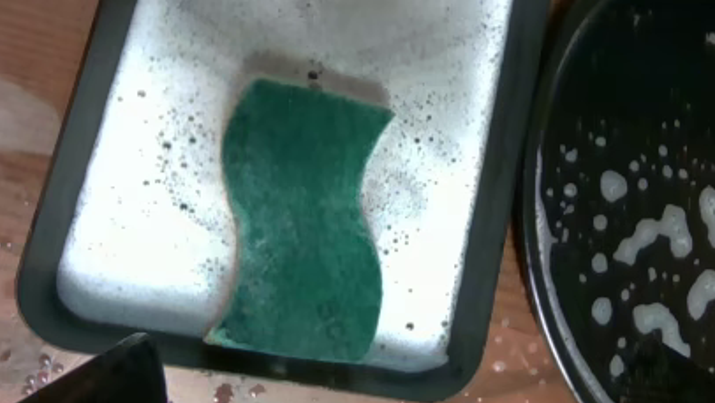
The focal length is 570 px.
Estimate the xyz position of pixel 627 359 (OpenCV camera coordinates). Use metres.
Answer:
(0.146, 0.086, 0.304)

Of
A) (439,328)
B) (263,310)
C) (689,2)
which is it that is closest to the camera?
(263,310)

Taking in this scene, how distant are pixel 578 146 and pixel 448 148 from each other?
0.08 metres

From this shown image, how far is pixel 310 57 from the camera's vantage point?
0.27 metres

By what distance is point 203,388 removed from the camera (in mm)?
268

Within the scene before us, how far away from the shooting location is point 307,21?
0.871ft

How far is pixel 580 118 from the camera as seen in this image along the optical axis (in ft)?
0.98

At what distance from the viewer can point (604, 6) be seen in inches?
11.82

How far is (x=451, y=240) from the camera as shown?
279 mm

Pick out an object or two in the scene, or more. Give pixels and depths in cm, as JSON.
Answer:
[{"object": "wavy-edged green sponge", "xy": [300, 227], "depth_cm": 24.5}]

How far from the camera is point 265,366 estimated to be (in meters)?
0.24

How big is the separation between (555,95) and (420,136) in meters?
0.08

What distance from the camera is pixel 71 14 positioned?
256mm

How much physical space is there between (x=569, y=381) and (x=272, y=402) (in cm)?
14.7

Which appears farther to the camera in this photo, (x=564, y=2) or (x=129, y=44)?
(x=564, y=2)

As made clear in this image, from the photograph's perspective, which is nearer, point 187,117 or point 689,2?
point 187,117

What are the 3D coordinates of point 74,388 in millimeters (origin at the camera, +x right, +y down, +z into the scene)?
(-36, 24, 76)

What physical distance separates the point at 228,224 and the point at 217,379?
0.07m
